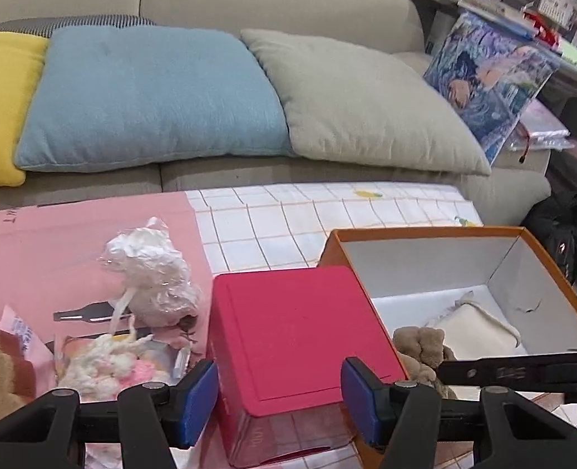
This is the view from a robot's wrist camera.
Give the depth of pixel 334,141 relative to the camera. Use cm. Roughly is fine. Answer in JSON. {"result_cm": 65}
Give the depth of pixel 281,266 relative to the camera. Use cm. Roughly is fine. Answer in JSON. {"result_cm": 51}
Give the depth of pixel 157,462 relative to the camera. Use cm. Roughly is fine. Answer in JSON. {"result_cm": 6}
Give the depth of pixel 278,143 relative to the camera. Use cm. Roughly is fine. Answer in JSON. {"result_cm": 65}
Give the depth of pixel 296,281 relative to the camera. Use cm. Roughly is fine. Answer in JSON. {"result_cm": 32}
